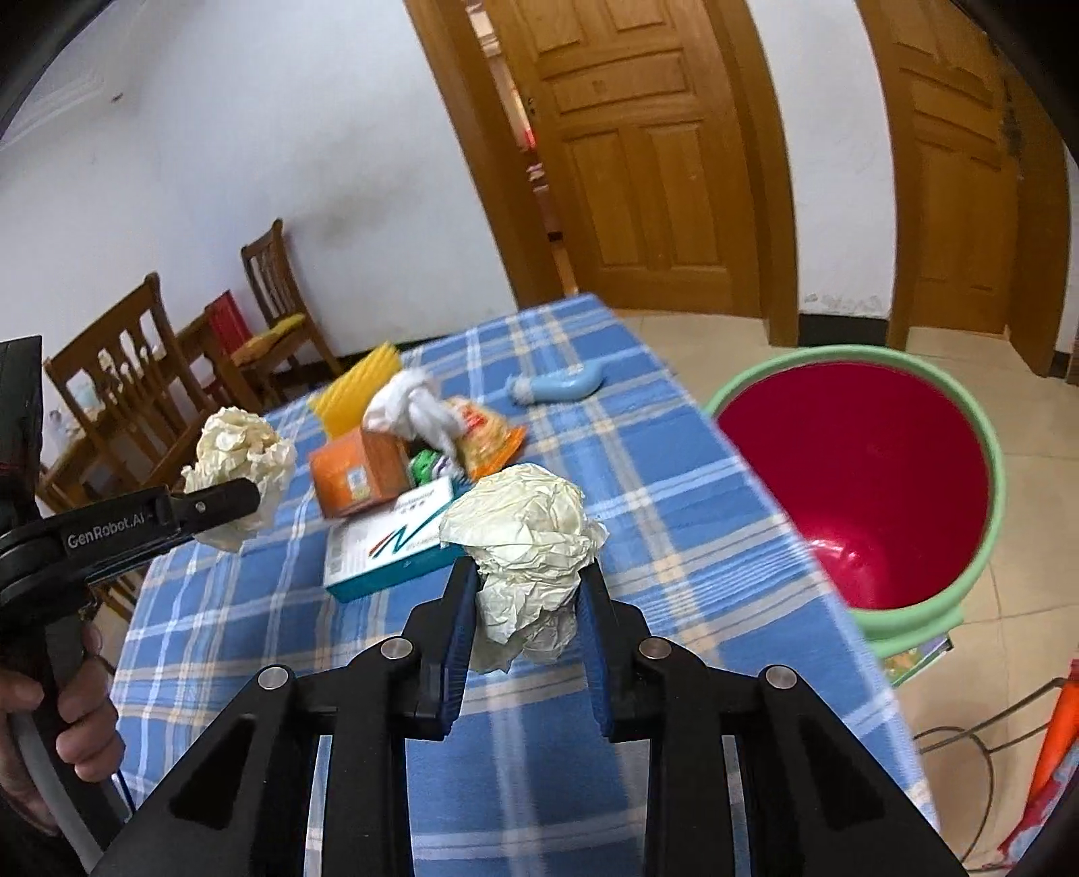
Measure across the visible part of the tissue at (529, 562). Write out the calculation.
True size ≈ 6.4 cm
Edges: (508, 468), (553, 661)
Size in the image = √((553 - 508)² + (661 - 468)²) = 198 px
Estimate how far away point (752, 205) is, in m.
1.051
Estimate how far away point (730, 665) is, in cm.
13.8
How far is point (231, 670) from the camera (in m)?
0.197
